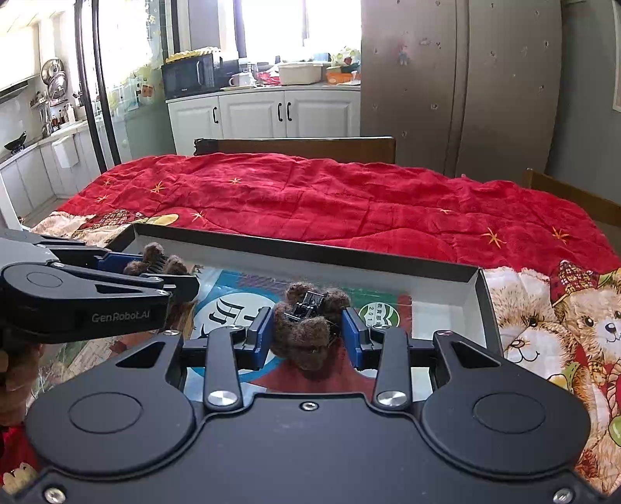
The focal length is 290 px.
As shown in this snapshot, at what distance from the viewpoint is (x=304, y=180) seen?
0.394 metres

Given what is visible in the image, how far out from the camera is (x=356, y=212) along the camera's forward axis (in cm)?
31.9

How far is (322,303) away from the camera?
0.477 ft

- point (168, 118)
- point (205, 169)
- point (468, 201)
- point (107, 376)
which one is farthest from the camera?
point (168, 118)

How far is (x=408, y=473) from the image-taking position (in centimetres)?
3.5

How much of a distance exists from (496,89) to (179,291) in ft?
4.221

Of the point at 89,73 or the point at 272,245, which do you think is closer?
the point at 272,245

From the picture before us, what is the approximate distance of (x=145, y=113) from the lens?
1.701 m

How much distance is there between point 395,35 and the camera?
0.885 metres

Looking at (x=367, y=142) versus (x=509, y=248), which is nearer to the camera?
(x=509, y=248)

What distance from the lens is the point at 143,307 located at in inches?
4.67

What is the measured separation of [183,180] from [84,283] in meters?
0.352

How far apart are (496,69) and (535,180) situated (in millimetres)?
787

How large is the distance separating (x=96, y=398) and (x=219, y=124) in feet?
6.263

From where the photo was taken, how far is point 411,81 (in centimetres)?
98.2

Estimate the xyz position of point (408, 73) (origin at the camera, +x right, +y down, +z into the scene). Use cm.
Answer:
(40.0, -68.4, 96.6)

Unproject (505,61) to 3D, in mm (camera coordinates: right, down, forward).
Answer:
(796, -739, 788)

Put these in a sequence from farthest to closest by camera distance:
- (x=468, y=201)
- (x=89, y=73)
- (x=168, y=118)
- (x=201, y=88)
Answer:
(x=168, y=118) → (x=201, y=88) → (x=89, y=73) → (x=468, y=201)

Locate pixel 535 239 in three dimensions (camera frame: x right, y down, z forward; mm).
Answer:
(266, -5, 261)

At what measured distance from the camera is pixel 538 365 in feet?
0.480

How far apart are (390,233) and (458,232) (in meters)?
0.079

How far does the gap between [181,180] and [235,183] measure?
9.6 centimetres

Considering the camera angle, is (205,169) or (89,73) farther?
(89,73)
